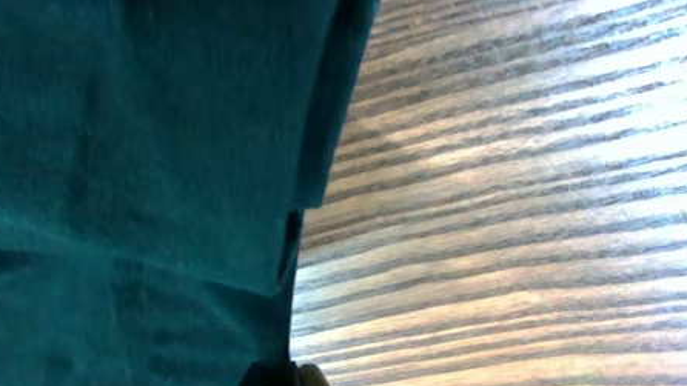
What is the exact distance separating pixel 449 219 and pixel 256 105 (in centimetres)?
5.3

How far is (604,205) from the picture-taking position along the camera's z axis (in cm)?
11.7

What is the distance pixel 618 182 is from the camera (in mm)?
113

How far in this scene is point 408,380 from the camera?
0.528ft

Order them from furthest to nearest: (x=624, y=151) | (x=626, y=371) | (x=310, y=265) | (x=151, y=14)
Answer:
(x=626, y=371)
(x=310, y=265)
(x=624, y=151)
(x=151, y=14)

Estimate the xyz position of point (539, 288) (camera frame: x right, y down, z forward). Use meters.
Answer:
(0.050, 0.025, 0.133)

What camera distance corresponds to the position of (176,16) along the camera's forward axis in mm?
87

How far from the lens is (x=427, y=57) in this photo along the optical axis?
9.7cm

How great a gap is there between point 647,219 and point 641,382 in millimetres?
66

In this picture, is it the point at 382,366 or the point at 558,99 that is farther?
the point at 382,366

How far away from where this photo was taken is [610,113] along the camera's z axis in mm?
103

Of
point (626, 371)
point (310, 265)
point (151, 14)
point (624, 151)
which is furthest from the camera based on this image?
point (626, 371)

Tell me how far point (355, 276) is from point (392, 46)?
62 millimetres

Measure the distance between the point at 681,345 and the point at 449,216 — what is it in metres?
0.08

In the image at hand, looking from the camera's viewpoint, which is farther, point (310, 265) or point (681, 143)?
point (310, 265)

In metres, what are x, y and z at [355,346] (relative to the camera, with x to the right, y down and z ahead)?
(0.003, 0.047, 0.152)

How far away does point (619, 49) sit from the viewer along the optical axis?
96 mm

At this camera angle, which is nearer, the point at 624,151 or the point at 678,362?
the point at 624,151

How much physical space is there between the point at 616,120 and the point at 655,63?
1.2 cm

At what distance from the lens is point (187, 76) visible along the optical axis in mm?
93

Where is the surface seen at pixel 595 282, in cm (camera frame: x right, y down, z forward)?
(6.2, 2.2, 13.1)

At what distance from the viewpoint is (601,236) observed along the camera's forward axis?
4.80 inches
